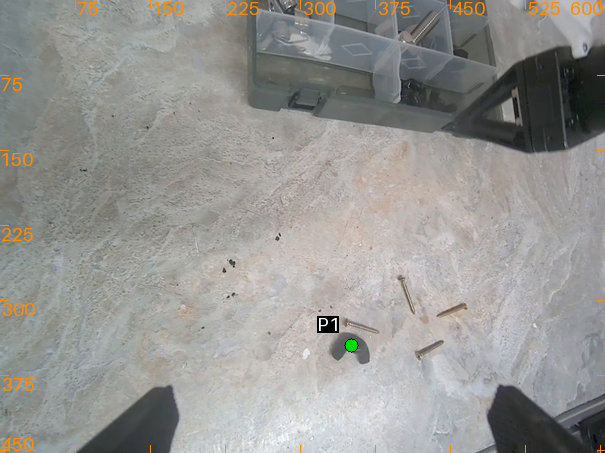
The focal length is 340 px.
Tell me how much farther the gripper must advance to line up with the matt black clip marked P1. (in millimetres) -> 172 mm along the approach axis.
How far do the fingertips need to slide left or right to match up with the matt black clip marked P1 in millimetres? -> Around 20 mm right.
